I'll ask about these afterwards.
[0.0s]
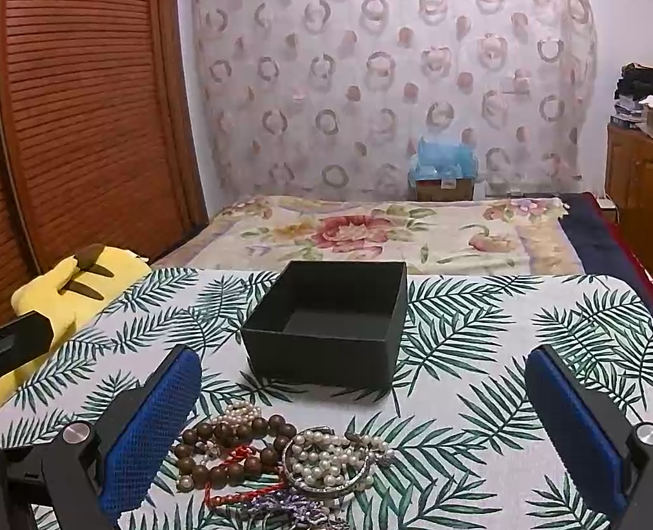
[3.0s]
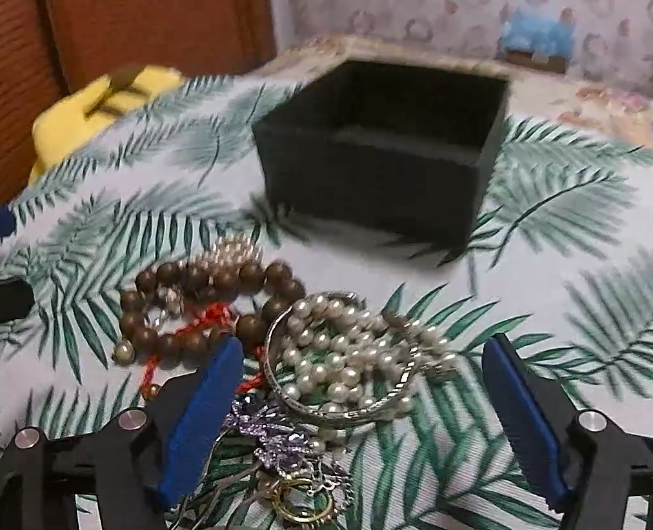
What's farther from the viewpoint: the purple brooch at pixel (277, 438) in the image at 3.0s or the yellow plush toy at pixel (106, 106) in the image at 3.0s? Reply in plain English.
Of the purple brooch at pixel (277, 438) in the image at 3.0s and the yellow plush toy at pixel (106, 106) in the image at 3.0s, the more remote from the camera is the yellow plush toy.

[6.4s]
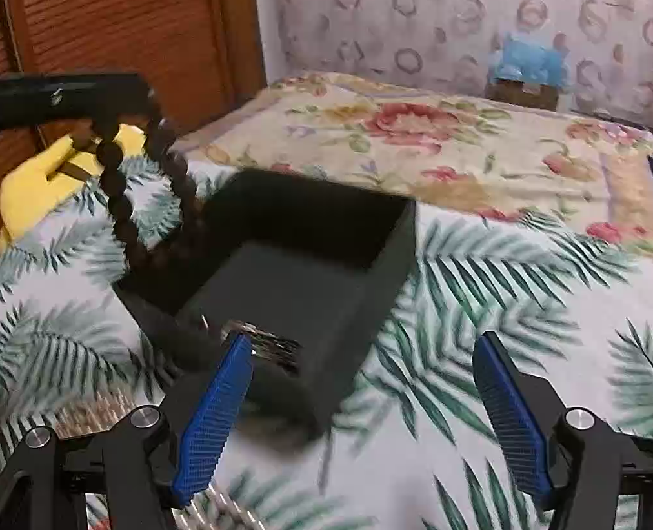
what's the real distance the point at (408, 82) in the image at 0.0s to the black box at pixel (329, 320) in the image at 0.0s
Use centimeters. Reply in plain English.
A string stretched from the point at (408, 82) in the image at 0.0s to the black box at pixel (329, 320) in the image at 0.0s would measure 190.9 centimetres.

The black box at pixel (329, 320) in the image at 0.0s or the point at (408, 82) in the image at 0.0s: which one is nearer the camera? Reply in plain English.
Comparing the black box at pixel (329, 320) in the image at 0.0s and the point at (408, 82) in the image at 0.0s, the smaller distance from the camera belongs to the black box at pixel (329, 320) in the image at 0.0s.

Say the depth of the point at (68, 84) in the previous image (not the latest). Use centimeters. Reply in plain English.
Along the camera's viewing axis, the point at (68, 84) in the previous image (not the latest) is 72.2 centimetres out.

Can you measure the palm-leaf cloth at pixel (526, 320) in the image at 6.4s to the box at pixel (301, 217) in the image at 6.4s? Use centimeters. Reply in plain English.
The estimated distance from the box at pixel (301, 217) in the image at 6.4s to the palm-leaf cloth at pixel (526, 320) in the image at 6.4s is 15.9 centimetres.

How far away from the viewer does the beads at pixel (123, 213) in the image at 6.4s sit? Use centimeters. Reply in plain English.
The beads at pixel (123, 213) in the image at 6.4s appears at a camera distance of 16.8 centimetres.

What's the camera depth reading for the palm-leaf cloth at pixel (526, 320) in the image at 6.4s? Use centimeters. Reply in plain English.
Looking through the camera, the palm-leaf cloth at pixel (526, 320) in the image at 6.4s is about 21.3 centimetres away.

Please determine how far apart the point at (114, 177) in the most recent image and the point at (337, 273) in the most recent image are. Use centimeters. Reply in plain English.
As the crow flies, the point at (114, 177) in the most recent image to the point at (337, 273) in the most recent image is 15.3 centimetres.

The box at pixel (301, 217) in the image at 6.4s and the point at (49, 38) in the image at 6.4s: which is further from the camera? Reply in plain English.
From the camera's viewpoint, the farther of the box at pixel (301, 217) in the image at 6.4s and the point at (49, 38) in the image at 6.4s is the point at (49, 38) in the image at 6.4s.

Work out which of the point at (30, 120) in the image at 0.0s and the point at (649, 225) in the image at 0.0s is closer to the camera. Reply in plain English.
Of the point at (30, 120) in the image at 0.0s and the point at (649, 225) in the image at 0.0s, the camera is closer to the point at (30, 120) in the image at 0.0s.

